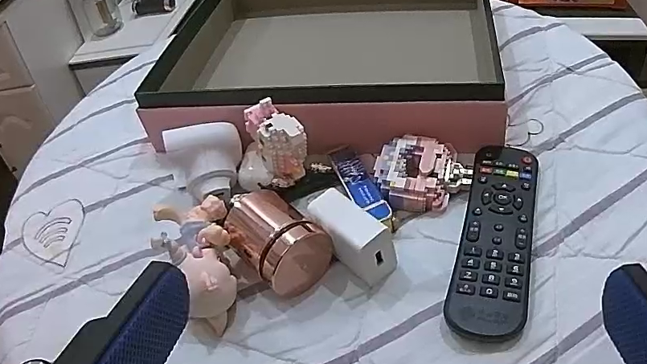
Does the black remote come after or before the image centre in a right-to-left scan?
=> before
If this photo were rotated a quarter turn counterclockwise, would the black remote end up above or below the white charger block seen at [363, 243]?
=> above
